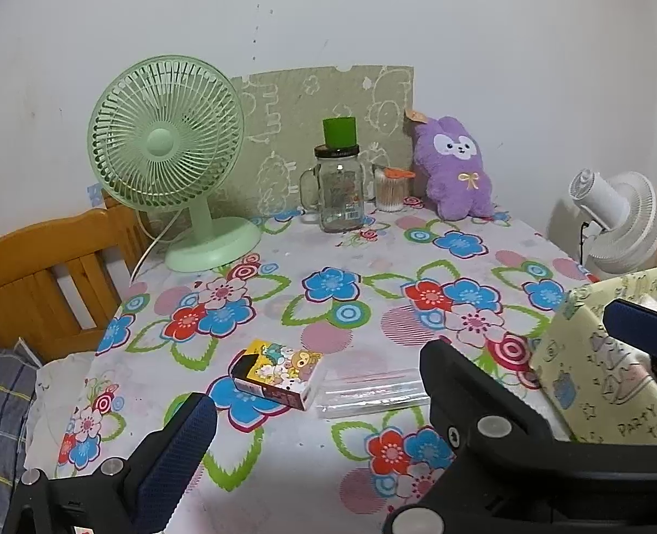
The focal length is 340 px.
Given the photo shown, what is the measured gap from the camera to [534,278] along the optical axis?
0.394 m

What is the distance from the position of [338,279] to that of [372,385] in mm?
177

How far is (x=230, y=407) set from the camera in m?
0.268

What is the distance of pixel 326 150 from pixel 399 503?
463 mm

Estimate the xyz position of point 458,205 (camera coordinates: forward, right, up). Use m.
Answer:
(0.557, 0.227, 0.113)

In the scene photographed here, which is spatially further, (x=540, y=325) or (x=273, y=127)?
(x=273, y=127)

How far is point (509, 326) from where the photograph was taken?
32.2 centimetres

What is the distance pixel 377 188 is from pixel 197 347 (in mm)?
430

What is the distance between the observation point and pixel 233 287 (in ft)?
1.440

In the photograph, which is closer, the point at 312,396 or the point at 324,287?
the point at 312,396

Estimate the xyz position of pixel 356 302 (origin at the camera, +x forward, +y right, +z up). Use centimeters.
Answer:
(38.7, 3.2, -4.1)

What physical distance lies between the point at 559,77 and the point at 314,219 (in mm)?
713

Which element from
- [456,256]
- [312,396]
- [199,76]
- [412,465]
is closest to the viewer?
[412,465]

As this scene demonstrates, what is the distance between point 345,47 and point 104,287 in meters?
0.694

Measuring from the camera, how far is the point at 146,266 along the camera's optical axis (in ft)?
1.730

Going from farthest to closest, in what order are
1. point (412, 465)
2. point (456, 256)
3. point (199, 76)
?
1. point (456, 256)
2. point (199, 76)
3. point (412, 465)

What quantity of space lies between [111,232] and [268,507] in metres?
0.595

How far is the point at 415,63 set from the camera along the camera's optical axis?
0.561 m

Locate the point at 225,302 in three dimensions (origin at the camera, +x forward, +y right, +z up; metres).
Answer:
(0.413, -0.131, -0.043)

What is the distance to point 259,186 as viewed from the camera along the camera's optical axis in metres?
0.637

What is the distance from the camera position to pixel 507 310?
34.5cm

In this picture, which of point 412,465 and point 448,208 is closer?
point 412,465

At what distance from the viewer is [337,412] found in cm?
25.6
